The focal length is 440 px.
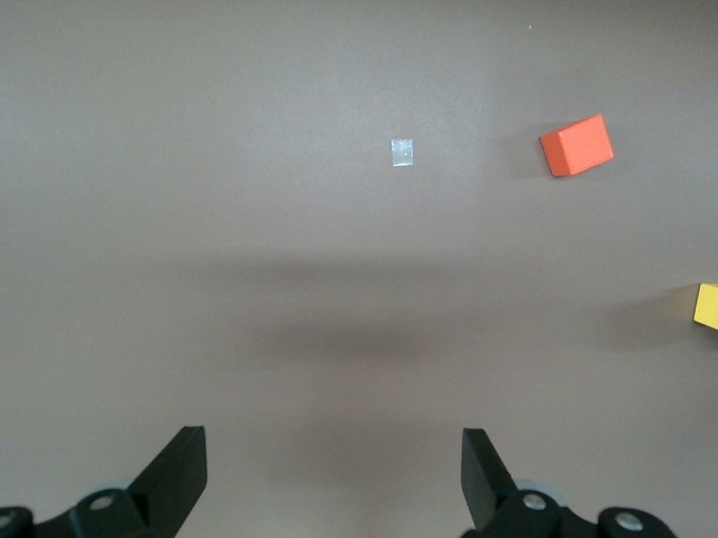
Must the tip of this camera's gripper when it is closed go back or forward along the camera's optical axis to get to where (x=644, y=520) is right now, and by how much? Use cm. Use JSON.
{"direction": "back", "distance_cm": 7.0}

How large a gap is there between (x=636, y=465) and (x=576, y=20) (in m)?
0.58

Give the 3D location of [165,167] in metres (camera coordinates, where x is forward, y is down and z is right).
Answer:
(0.506, -0.124, -0.230)

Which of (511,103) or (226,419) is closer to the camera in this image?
(511,103)

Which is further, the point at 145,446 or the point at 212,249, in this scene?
the point at 145,446

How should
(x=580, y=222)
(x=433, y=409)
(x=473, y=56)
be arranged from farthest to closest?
(x=433, y=409), (x=580, y=222), (x=473, y=56)

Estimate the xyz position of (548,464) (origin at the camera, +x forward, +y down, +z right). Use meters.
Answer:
(0.592, 0.262, 0.254)

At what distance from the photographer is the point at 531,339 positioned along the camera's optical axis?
1.821 ft

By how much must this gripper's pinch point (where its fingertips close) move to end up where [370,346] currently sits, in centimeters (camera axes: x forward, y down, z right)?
(39.0, 3.1, 2.1)

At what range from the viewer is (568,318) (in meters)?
0.55

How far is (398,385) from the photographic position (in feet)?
1.86

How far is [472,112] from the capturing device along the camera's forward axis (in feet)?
1.63

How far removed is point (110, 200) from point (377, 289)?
0.34 m

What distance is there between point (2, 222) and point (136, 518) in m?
0.58

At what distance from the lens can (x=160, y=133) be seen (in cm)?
49.8

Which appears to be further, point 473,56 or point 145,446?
point 145,446

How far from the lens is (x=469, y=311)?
0.55 meters

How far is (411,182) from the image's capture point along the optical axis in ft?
1.68

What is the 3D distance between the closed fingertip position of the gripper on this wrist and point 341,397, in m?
0.42

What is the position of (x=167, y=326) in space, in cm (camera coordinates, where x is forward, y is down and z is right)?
(54.7, 6.7, -24.6)

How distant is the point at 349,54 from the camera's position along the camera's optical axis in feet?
1.58

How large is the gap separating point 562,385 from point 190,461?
1.782 ft

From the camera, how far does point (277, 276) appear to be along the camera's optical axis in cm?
53.5

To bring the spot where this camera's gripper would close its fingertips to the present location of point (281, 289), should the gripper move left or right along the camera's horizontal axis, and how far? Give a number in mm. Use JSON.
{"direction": "left", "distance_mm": 90}

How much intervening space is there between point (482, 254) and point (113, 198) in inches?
17.63

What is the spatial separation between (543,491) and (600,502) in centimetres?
8.2

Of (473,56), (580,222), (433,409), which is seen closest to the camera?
(473,56)
